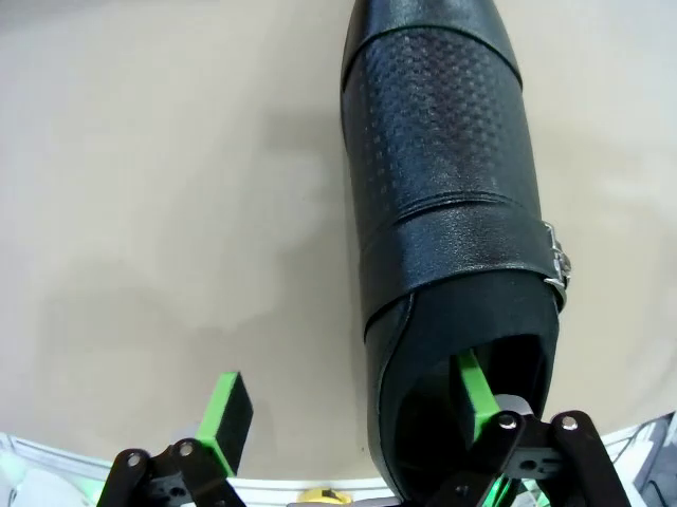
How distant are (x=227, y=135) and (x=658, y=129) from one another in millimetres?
270

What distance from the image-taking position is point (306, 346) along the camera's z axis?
0.655 feet

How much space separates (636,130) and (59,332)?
380mm

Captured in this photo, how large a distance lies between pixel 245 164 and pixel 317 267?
61 millimetres

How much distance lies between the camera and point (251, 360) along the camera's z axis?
0.20 meters

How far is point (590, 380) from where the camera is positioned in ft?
0.75

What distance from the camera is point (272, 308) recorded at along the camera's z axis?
0.19 meters

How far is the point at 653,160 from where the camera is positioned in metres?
0.19

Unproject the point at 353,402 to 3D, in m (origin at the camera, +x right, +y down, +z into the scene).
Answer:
(0.008, 0.083, 0.212)

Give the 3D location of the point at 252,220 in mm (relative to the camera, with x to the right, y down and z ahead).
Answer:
(-42, -19, 180)

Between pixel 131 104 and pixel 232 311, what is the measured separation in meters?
0.12

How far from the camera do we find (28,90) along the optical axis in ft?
0.48

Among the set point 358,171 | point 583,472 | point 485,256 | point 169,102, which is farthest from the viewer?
point 169,102

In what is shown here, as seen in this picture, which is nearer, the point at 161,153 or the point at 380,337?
the point at 380,337

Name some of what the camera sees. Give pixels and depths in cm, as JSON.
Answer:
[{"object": "black shoe", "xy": [439, 211], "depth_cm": 11.3}]

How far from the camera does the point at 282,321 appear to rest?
19.5cm

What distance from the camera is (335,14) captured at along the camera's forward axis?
157 mm

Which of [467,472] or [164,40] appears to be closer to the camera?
[467,472]
